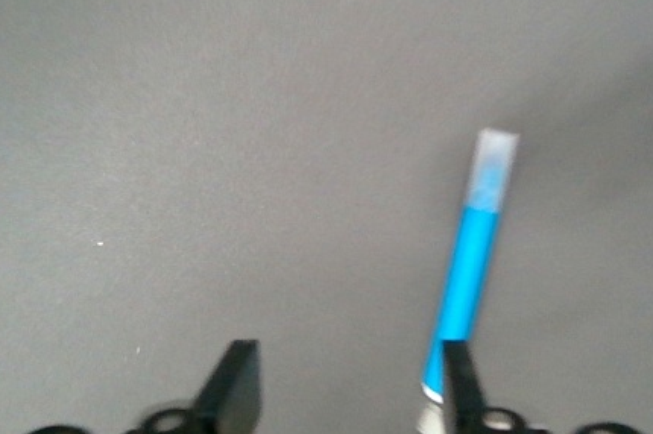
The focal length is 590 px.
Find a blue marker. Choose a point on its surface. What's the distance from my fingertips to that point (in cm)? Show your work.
Where the fingertips would meet: at (336, 386), depth ≈ 16.4 cm
Blue marker: at (497, 146), depth ≈ 26.3 cm
Ahead = object depth - fingertip depth = 26.3 - 16.4 = 9.9 cm
Right of the fingertips ≈ 6.5 cm
Down from the fingertips ≈ -7.1 cm
Total distance = √(ahead² + right² + down²) = √(9.9² + 6.5² + (-7.1)²) = 13.8 cm
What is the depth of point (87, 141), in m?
0.27
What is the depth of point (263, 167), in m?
0.27
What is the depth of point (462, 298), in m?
0.27
